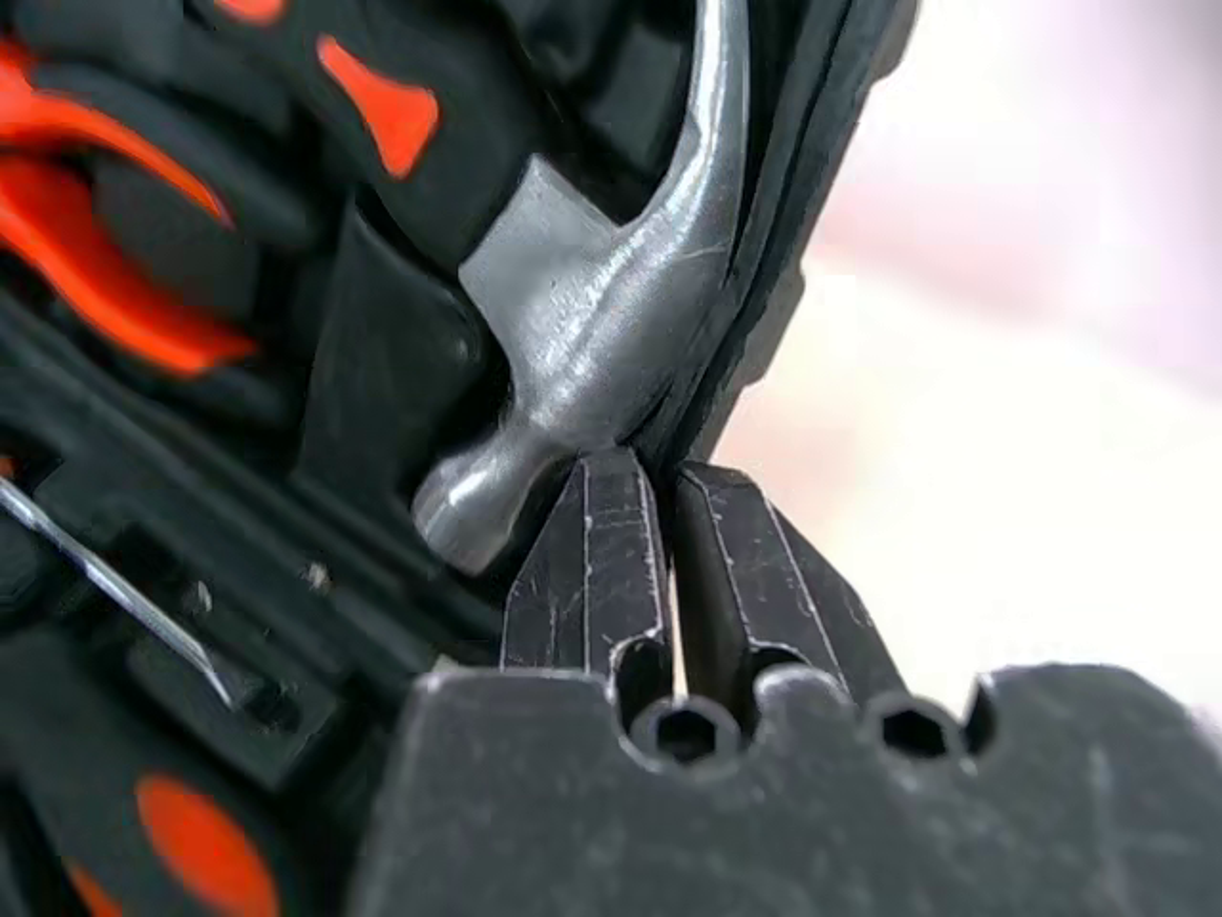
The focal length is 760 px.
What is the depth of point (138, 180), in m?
0.135
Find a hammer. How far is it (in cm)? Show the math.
Location: (596, 304)
Opposite edges: (426, 539), (748, 42)
Apparent size = √((748 − 426)² + (539 − 42)²) = 592 px
Physical size ≈ 6.9 cm
Depth = focal length × physical size ÷ apparent size = 760 × 6.9 ÷ 592 = 8.9 cm
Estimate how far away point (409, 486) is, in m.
0.105
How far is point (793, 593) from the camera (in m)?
0.062
